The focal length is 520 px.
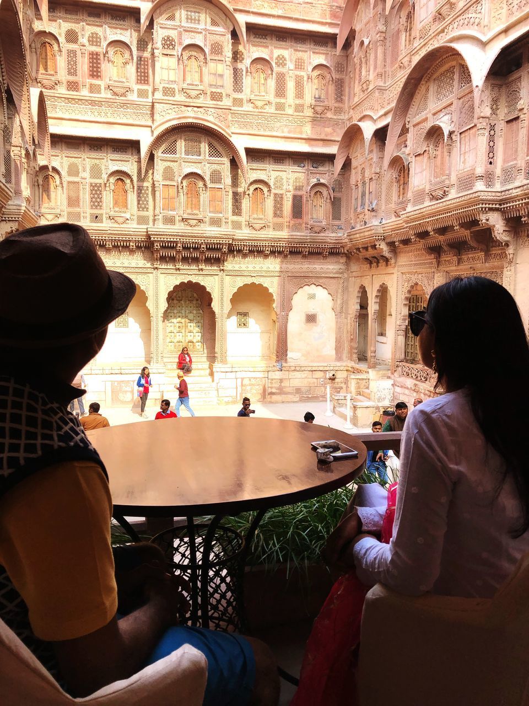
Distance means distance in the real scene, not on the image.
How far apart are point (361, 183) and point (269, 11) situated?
19.8 ft

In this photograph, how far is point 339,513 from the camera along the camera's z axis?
3043 millimetres

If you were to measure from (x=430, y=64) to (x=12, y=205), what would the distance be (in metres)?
9.48

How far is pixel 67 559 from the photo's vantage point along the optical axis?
1043 mm

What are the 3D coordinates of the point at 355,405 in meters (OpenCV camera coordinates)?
(2.33, 1.35, 13.30)

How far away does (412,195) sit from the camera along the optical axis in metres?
12.6

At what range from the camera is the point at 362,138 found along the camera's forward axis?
1562 centimetres

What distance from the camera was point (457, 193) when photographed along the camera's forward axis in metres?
10.7

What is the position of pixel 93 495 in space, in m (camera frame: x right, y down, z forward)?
(-0.36, 0.30, 1.08)

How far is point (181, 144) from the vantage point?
52.8ft

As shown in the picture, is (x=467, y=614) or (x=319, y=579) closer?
(x=467, y=614)

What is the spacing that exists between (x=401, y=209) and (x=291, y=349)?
625cm

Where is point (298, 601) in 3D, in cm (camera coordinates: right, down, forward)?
(17, 124, 260)

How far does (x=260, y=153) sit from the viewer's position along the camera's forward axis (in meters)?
16.8

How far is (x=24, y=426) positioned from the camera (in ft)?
3.60

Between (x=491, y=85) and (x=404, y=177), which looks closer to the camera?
(x=491, y=85)

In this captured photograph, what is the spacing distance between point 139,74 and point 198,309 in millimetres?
7579

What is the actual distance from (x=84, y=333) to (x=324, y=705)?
4.39 feet

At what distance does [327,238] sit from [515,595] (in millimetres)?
16802

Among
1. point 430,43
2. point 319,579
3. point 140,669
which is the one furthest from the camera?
point 430,43

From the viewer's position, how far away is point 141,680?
1.08m

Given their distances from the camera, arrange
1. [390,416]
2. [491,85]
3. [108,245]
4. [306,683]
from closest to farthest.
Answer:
1. [306,683]
2. [390,416]
3. [491,85]
4. [108,245]

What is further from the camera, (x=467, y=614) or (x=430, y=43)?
(x=430, y=43)
